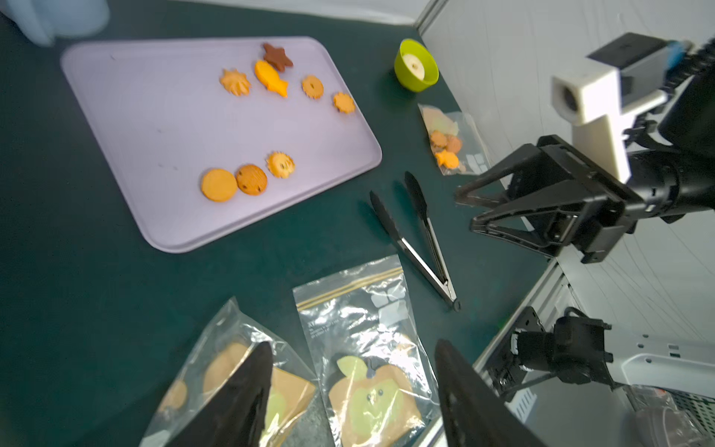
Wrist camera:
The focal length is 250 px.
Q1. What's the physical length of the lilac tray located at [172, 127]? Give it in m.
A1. Roughly 0.393 m

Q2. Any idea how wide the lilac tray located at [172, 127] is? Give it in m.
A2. Roughly 0.275 m

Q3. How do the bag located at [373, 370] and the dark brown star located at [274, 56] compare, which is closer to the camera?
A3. The bag

